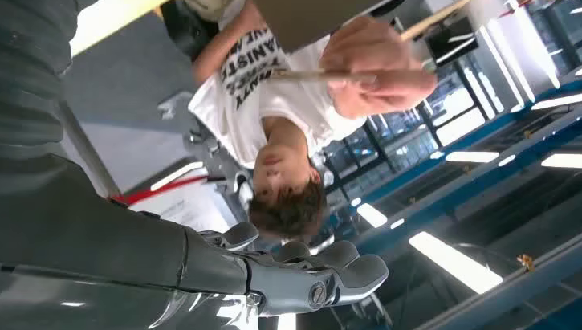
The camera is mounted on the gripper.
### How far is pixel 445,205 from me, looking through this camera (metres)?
3.725

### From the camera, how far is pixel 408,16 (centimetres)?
238.6

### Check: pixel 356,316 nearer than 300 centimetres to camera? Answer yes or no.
yes

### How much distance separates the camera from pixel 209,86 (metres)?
0.906

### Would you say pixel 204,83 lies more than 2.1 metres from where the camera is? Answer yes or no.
no

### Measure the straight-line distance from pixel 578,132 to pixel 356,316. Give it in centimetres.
330.8

